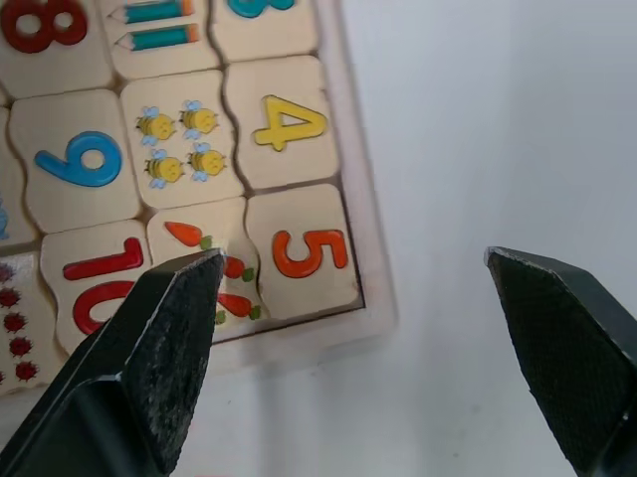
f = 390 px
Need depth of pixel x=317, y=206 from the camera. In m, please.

0.114 m from the camera.

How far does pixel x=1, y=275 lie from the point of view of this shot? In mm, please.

102 mm or so.

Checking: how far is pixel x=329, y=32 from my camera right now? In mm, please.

Depth: 111 mm.

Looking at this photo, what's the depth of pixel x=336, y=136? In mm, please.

It's roughly 113 mm from the lens.

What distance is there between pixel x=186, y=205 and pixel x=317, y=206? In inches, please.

Approximately 1.4 in.

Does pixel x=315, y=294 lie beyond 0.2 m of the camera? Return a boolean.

false

